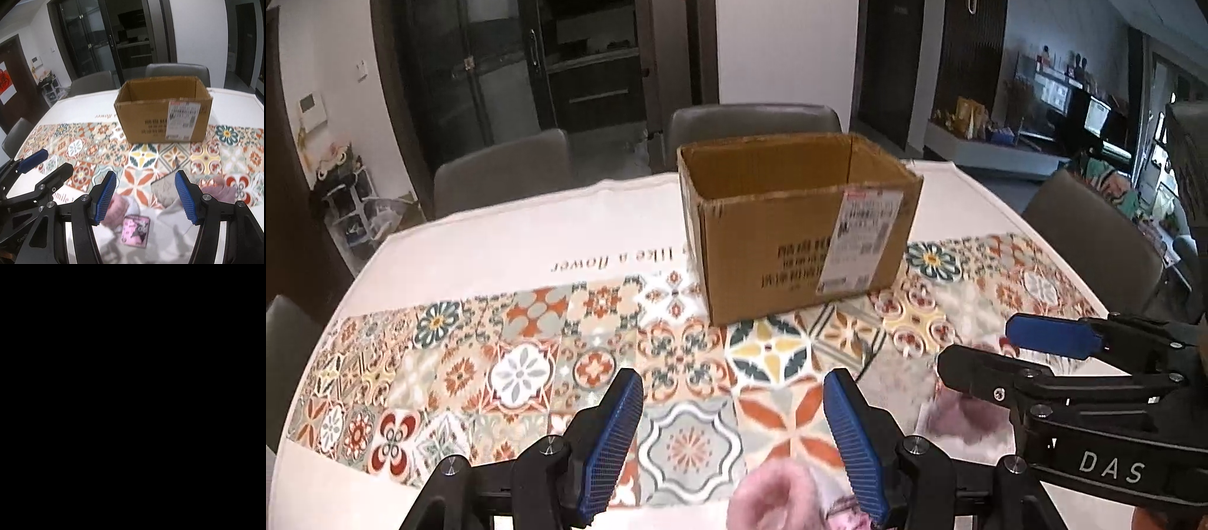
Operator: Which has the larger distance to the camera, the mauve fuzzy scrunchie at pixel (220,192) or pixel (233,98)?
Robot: pixel (233,98)
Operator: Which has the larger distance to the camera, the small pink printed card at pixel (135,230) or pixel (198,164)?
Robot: pixel (198,164)
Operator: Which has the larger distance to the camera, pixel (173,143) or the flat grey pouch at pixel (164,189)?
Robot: pixel (173,143)
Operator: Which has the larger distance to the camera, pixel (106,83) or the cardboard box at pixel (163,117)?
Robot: pixel (106,83)
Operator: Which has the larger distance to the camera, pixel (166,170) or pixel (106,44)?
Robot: pixel (106,44)
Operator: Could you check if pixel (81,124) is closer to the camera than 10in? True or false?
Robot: false
